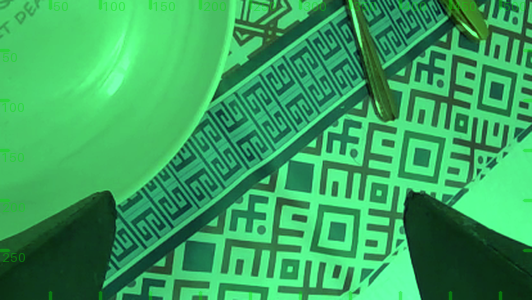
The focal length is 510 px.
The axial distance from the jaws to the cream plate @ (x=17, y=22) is 83 millimetres.
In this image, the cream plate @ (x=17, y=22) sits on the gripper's left.
